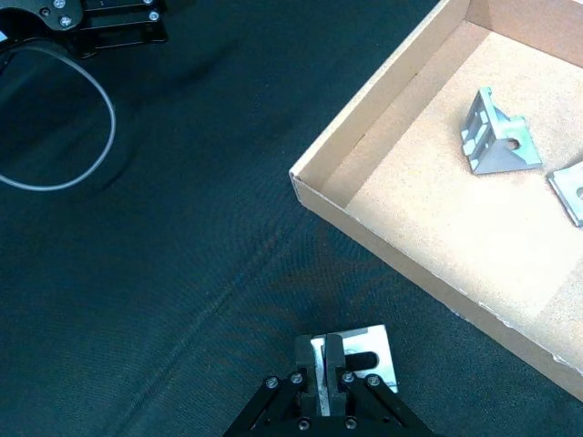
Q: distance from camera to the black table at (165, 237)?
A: 245 mm
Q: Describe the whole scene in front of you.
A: A dark cloth covers the surface, and an open cardboard box with metal brackets inside sits at the right. At the bottom, black gripper fingers hold a shiny metal piece. Black hardware and a pale, curved cable are visible at the upper left.
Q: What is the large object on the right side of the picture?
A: An open cardboard box.
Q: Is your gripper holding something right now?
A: Yes, a metal piece.
